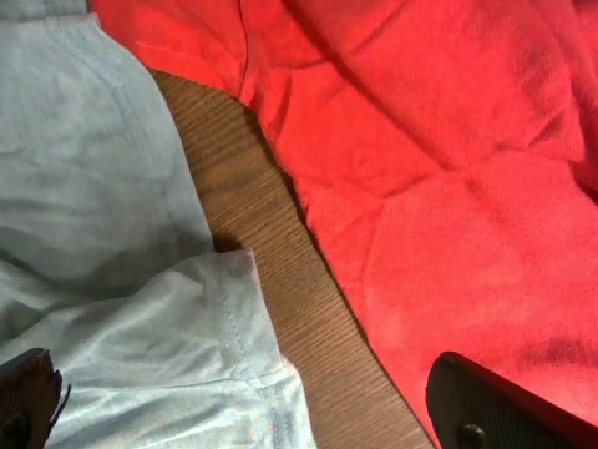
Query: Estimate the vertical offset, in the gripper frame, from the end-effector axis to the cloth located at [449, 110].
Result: The gripper should go 4.4 centimetres up.
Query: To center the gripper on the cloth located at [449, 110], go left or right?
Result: Should be right.
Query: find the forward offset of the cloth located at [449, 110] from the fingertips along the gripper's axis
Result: 10.6 centimetres more.
